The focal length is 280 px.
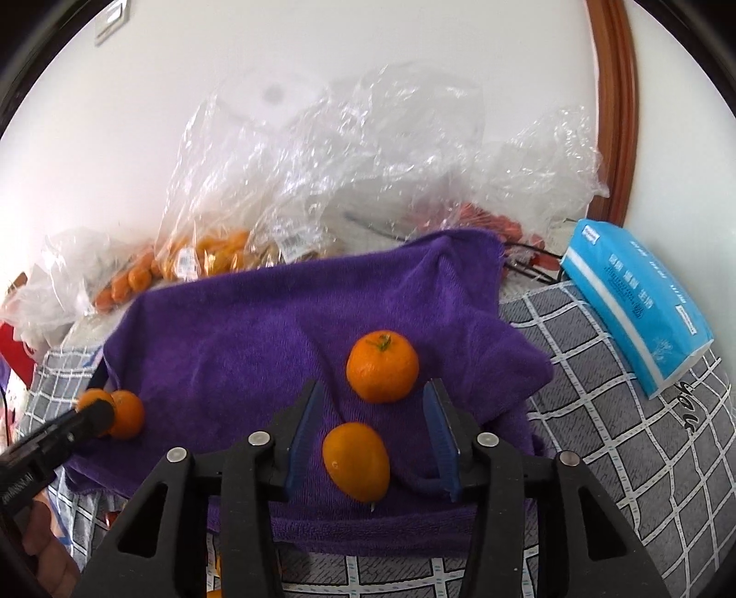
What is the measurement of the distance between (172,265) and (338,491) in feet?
1.167

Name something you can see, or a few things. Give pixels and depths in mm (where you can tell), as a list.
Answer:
- towel [258,331]: 225 mm
- stemmed orange [382,373]: 150 mm
- blue tissue pack [635,304]
- small oval orange fruit [357,461]: 117 mm

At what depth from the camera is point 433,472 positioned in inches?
5.03

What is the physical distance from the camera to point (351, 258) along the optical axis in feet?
0.779

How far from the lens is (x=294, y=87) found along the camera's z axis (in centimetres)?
26.2

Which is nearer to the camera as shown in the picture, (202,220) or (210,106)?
(210,106)

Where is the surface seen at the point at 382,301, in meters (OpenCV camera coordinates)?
(0.008, -0.010, 0.229)

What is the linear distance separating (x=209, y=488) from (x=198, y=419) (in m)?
0.132

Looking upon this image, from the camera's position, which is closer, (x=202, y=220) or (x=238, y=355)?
(x=238, y=355)

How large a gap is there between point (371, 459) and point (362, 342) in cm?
6.7

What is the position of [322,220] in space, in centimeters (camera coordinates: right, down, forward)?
(-4.8, -8.8, 25.5)

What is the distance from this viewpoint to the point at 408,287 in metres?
0.222

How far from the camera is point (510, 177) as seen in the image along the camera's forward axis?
0.925 ft

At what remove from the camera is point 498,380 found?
129 mm

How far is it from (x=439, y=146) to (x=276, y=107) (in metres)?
0.238

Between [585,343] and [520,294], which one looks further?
[520,294]

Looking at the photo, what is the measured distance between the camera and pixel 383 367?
0.150m

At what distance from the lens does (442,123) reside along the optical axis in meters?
0.172
